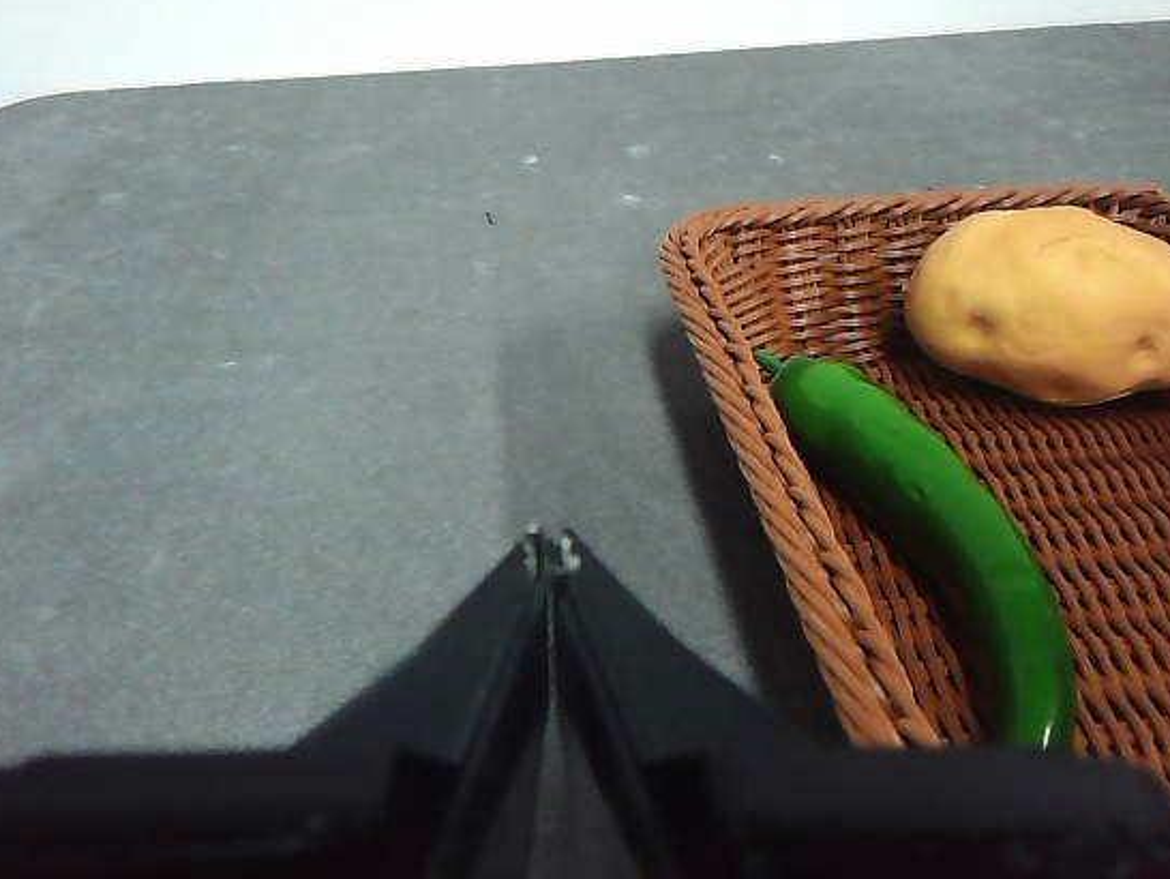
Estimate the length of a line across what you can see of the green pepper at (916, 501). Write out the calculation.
Physical span ~ 12.4 cm
Edge pixels: (819, 360), (1072, 727)
Span in pixels = sqrt((1072 - 819)**2 + (727 - 360)**2) = 446 px
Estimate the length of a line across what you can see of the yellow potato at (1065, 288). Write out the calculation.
Physical span ~ 6.4 cm
Edge pixels: (1028, 396), (1093, 212)
Span in pixels = sqrt((1093 - 1028)**2 + (396 - 212)**2) = 195 px
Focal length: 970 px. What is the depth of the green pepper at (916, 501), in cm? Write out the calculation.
Distance = focal length * physical span / span in pixels = 970 * 12.4 / 446 = 27.0 cm
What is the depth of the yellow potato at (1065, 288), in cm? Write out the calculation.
Distance = focal length * physical span / span in pixels = 970 * 6.4 / 195 = 31.8 cm
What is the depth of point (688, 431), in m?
0.34
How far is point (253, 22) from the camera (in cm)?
69.6
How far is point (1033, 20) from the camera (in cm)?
76.1
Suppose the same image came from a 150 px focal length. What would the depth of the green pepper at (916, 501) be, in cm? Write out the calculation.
Distance = focal length * physical span / span in pixels = 150 * 12.4 / 446 = 4.2 cm
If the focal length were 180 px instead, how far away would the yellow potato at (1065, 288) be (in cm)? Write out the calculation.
Distance = focal length * physical span / span in pixels = 180 * 6.4 / 195 = 5.9 cm
